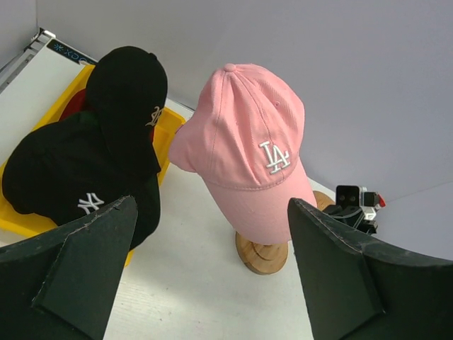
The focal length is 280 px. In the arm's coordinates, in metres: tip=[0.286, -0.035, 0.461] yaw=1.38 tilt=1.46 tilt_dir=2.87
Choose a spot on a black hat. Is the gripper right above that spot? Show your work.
Black hat: at (126, 85)
Where the gripper would land: (78, 296)
Error right in the image ≈ -0.032 m, after correcting for the viewing angle (in raw pixels, the point is right of the landing spot)
Error up in the image ≈ 0.303 m
Image right, in the arm's axes = (cos(yaw), sin(yaw)) = (cos(1.38), sin(1.38)) = (0.190, 0.982)
Image up, in the arm's axes = (-sin(yaw), cos(yaw)) = (-0.982, 0.190)
Move = error right · image right + error up · image up = -0.032 · (0.190, 0.982) + 0.303 · (-0.982, 0.190) = (-0.304, 0.026) m
Target = tip + move = (0.286, -0.035) + (-0.304, 0.026) = (-0.018, -0.009) m
Length of the move = √((-0.304)² + 0.026²) = 0.305 m
Lined up (within 0.02 m)? 0.305 ≥ 0.02, so no
